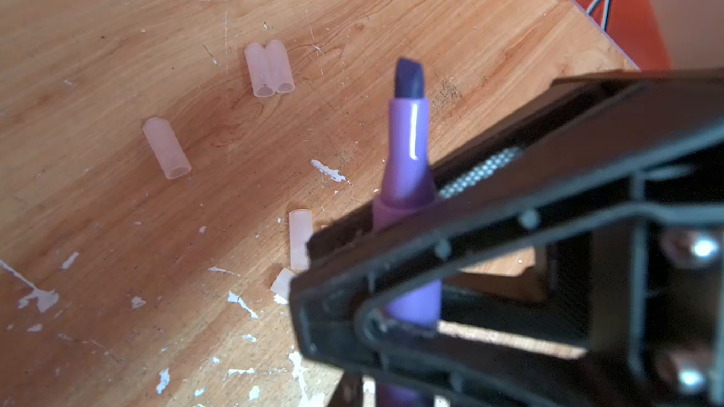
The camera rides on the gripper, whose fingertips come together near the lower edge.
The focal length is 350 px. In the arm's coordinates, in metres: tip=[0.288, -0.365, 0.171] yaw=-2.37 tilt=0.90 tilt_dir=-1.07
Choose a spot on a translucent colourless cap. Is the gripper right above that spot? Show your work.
Translucent colourless cap: pixel (165, 145)
Going straight down, the gripper lands at: (397, 385)
Offset right in the image: about -0.115 m
Offset up in the image: about 0.124 m
Image right, in the arm's axes = (cos(yaw), sin(yaw)) = (cos(-2.37), sin(-2.37)) = (-0.717, -0.697)
Image up, in the arm's axes = (-sin(yaw), cos(yaw)) = (0.697, -0.717)
Move = offset right * image right + offset up * image up = -0.115 * (-0.717, -0.697) + 0.124 * (0.697, -0.717) = (0.169, -0.009) m
New position = tip + move = (0.288, -0.365) + (0.169, -0.009) = (0.457, -0.374) m
Length of the move = sqrt(0.169^2 + (-0.009)^2) = 0.169 m
Lined up (within 0.02 m)? 0.169 >= 0.02, so no
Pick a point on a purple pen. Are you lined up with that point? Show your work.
Purple pen: pixel (407, 196)
Going straight down, the gripper lands at: (397, 385)
Offset right in the image: about -0.010 m, after correcting for the viewing angle (in raw pixels, the point is right of the landing spot)
Offset up in the image: about 0.036 m
Image right, in the arm's axes = (cos(yaw), sin(yaw)) = (cos(-2.37), sin(-2.37)) = (-0.717, -0.697)
Image up, in the arm's axes = (-sin(yaw), cos(yaw)) = (0.697, -0.717)
Move = offset right * image right + offset up * image up = -0.010 * (-0.717, -0.697) + 0.036 * (0.697, -0.717) = (0.032, -0.019) m
New position = tip + move = (0.288, -0.365) + (0.032, -0.019) = (0.320, -0.384) m
Length of the move = sqrt(0.032^2 + (-0.019)^2) = 0.037 m
Lined up (within 0.02 m)? 0.037 >= 0.02, so no
